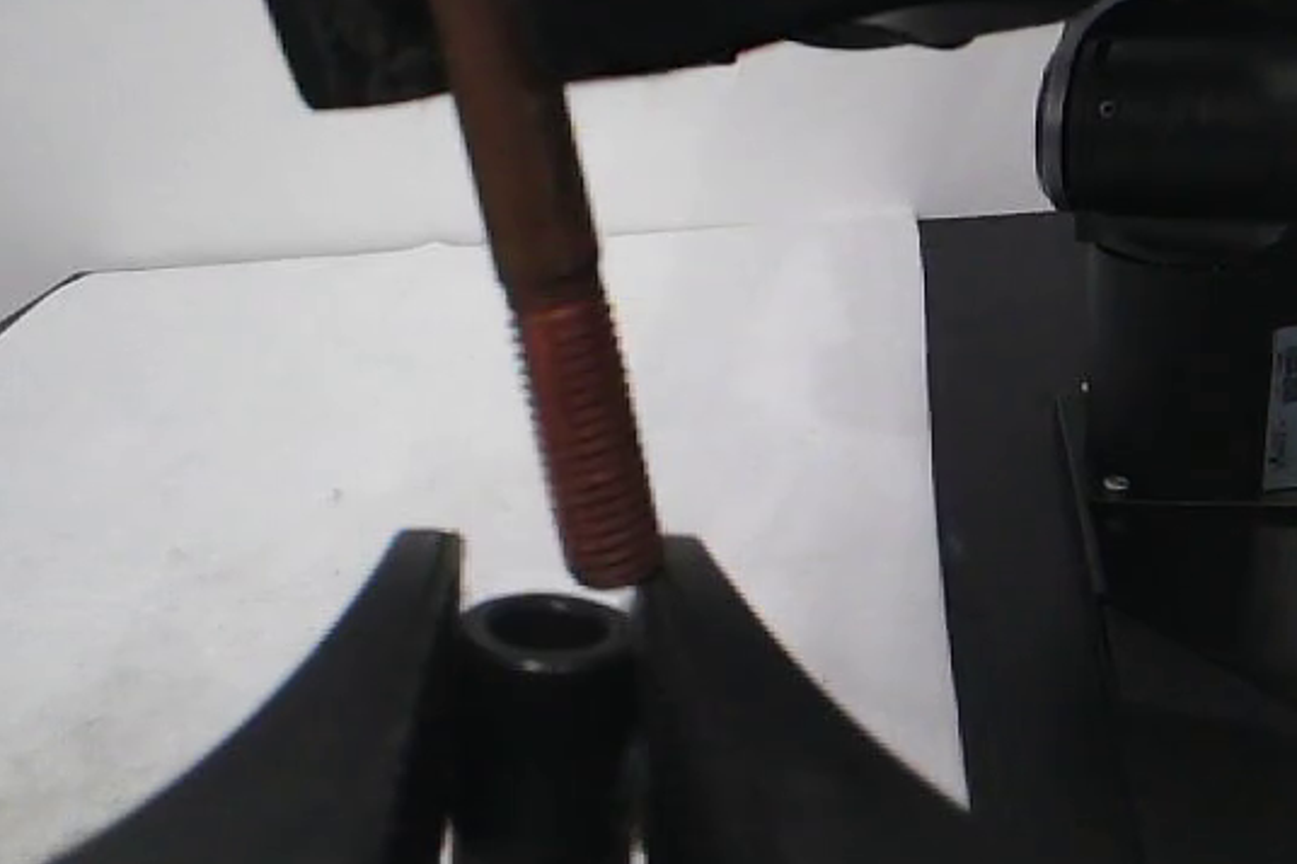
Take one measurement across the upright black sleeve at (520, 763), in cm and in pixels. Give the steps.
Real size ≈ 1.5 cm
Opposite edges: (457, 762), (628, 766)
Apparent size = √((628 − 457)² + (766 − 762)²) = 171 px
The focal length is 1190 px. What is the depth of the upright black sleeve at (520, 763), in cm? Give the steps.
Distance from the camera = focal length × real size ÷ apparent size = 1190 × 1.5 ÷ 171 = 10.4 cm
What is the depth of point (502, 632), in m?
0.108
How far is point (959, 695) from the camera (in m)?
0.363
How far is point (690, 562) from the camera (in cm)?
10.9
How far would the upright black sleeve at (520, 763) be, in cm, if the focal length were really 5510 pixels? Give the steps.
Distance from the camera = focal length × real size ÷ apparent size = 5510 × 1.5 ÷ 171 = 48.3 cm
